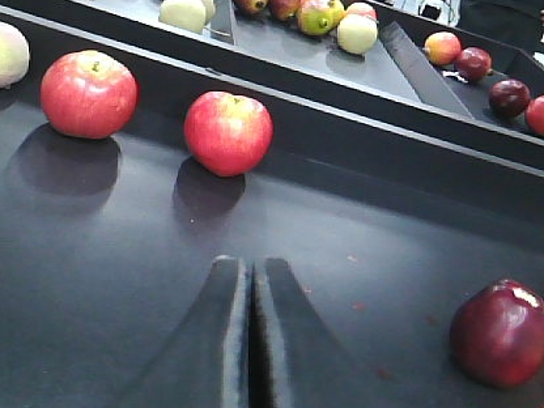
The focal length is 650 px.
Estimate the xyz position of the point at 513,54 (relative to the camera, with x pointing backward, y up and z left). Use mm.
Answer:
(-1608, 373, -598)

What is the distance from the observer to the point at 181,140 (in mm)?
776

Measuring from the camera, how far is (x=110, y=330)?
1.576 feet

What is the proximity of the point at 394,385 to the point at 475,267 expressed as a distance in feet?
0.854

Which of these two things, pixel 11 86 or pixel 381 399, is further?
pixel 11 86

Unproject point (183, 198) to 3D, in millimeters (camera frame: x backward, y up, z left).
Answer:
(-667, 6, 91)

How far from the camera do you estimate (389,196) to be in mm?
832

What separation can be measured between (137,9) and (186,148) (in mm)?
483

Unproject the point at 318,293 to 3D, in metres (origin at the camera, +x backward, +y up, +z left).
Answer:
(-0.606, -0.082, -0.042)

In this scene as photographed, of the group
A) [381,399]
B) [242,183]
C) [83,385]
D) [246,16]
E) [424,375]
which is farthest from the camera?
[246,16]

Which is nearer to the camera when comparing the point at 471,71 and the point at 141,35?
the point at 141,35

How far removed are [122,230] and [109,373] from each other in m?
0.166

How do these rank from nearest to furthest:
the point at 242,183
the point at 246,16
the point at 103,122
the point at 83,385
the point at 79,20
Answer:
the point at 83,385 → the point at 103,122 → the point at 242,183 → the point at 79,20 → the point at 246,16

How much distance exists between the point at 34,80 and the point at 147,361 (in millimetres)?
448

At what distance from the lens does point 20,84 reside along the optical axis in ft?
2.480

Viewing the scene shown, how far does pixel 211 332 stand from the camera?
9.0cm

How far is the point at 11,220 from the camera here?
544mm

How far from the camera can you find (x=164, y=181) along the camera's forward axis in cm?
68.0

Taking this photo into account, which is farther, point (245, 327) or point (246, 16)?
point (246, 16)

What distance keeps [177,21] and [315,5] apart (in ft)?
1.435

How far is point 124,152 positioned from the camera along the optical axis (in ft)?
2.314

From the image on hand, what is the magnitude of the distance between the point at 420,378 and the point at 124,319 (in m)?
0.246

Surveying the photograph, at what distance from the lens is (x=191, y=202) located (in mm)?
665
